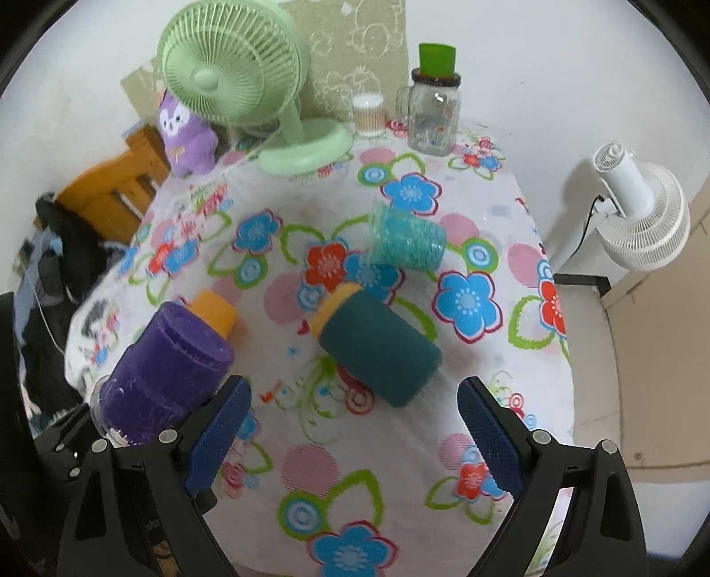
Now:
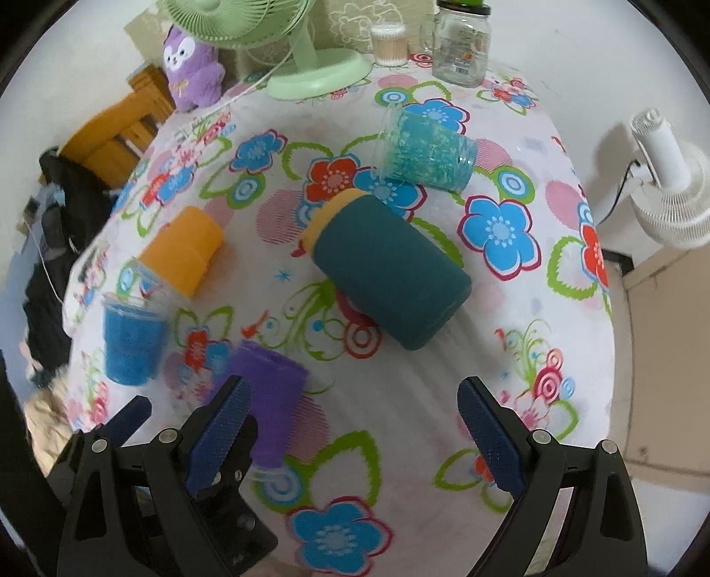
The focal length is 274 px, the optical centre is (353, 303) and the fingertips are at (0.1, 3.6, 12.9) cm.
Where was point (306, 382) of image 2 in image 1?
[317, 435]
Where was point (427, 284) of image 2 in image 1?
[407, 362]
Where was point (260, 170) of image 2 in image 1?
[262, 252]
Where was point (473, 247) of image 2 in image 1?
[444, 318]
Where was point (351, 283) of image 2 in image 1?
[351, 360]
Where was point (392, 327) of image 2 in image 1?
[383, 392]
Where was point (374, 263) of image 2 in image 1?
[368, 347]
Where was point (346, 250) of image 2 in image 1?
[346, 335]
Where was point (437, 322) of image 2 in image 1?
[417, 386]
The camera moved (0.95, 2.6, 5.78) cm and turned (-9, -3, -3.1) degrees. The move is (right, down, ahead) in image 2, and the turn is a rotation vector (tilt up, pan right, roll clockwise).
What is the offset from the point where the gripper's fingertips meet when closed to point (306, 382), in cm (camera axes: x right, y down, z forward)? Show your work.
In image 1: (317, 435)
Lens distortion: too large to triangulate
Depth by eye: about 20.1 cm
Right of the camera: about -3.5 cm
Down from the camera: about 6.0 cm
From the fingertips = (right, down, depth) - fingertips = (-3.5, 6.0, 20.1) - (0.1, 3.6, 12.9) = (-3.6, 2.4, 7.2) cm
Is that point where the fingertips would close? no
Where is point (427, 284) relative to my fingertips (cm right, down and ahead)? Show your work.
In image 1: (407, 362)
Lens distortion: small
Without the rotation = (407, 362) rotated by (9, 3, 3.1) degrees = (419, 322)
Disparity in y = 322 - 284 = 38 px
Pixels from centre = 322 - 303 = 19 px
Depth = (focal length * move down - pixels from centre * move ahead) / disparity = (274 * 2.6 - 19 * 5.78) / 38 = (712.4 - 109.82) / 38 = 602.58 / 38 = 15.9 cm
Right of the camera = (x - centre x) * depth / focal length = (427 - 353) * 15.9 / 274 = 4.3 cm
Down from the camera = (y - centre y) * depth / focal length = (284 - 303) * 15.9 / 274 = -1.1 cm
From the fingertips = (right, down, depth) - fingertips = (4.3, -1.1, 15.9) - (0.1, 3.6, 12.9) = (4.2, -4.7, 3.0) cm
Is that point where the fingertips would close? no
